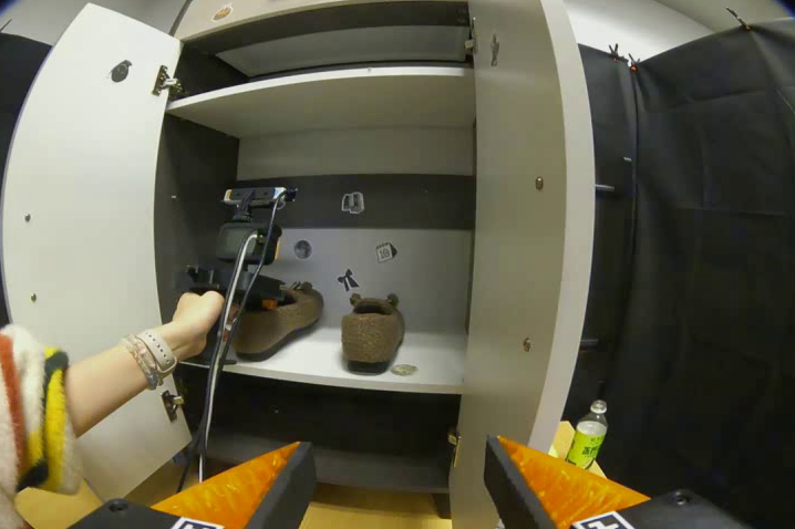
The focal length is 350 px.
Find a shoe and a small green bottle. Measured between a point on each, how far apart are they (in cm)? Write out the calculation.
Shoe: pixel (371, 338), depth: about 45.5 cm
Small green bottle: pixel (592, 426), depth: about 56.3 cm
Difference across the image: about 47.4 cm
Depth difference = 56.3 - 45.5 = 10.8 cm
Distance = sqrt(difference across the image^2 + depth difference^2) = sqrt(47.4^2 + 10.8^2) = 48.6 cm
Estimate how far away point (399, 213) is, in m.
0.666
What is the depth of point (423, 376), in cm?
44.9
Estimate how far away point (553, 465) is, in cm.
10.7
